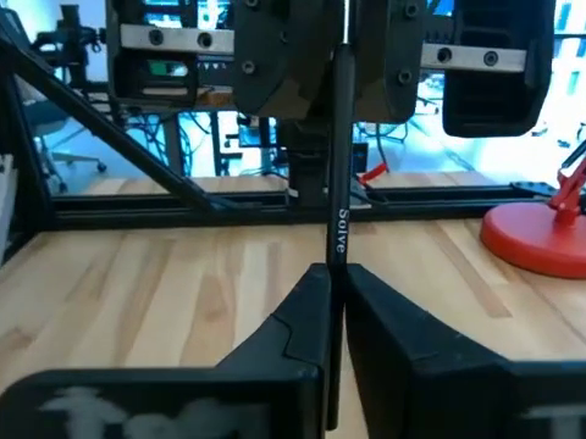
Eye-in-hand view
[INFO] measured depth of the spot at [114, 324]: 37.4 cm
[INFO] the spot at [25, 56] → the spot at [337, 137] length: 49.6 cm
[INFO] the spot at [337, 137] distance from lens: 10.6 cm
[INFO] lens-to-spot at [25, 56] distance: 45.3 cm
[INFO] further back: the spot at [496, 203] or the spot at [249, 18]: The spot at [496, 203]
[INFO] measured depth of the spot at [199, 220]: 54.1 cm
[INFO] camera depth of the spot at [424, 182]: 65.6 cm
